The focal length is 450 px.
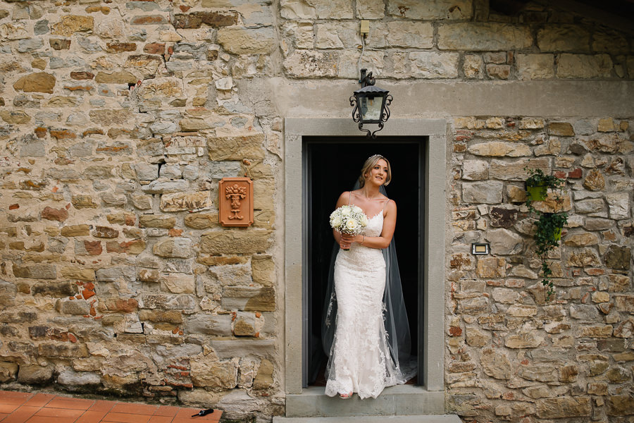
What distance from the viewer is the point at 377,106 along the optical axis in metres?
3.52

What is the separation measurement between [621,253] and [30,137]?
5.21 meters

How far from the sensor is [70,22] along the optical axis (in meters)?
3.82

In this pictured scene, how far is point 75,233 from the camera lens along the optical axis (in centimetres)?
386

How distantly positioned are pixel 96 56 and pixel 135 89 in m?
0.45

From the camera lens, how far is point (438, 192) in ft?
12.5

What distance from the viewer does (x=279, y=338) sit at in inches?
152

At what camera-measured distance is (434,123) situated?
3.80 meters

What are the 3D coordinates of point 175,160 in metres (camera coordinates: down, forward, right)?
(-0.44, 3.80, -1.21)

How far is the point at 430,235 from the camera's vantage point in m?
3.84

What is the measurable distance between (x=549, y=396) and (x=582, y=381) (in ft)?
1.05

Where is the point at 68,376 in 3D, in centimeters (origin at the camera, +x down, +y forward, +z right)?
(144, 390, -217)

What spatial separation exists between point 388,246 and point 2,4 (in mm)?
3977

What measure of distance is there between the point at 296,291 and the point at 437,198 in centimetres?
145

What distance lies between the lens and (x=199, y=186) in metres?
3.80

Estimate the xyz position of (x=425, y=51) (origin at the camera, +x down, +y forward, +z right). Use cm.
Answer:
(-137, 382, 93)

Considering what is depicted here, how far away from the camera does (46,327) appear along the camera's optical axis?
390cm

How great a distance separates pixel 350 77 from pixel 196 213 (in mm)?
1750
